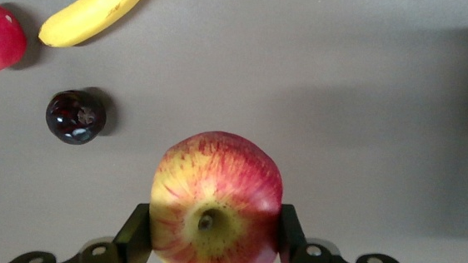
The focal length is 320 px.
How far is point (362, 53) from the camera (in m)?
0.35
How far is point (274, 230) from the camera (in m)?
0.15
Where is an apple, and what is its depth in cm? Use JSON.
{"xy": [215, 208], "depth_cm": 14.3}
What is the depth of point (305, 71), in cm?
36.1
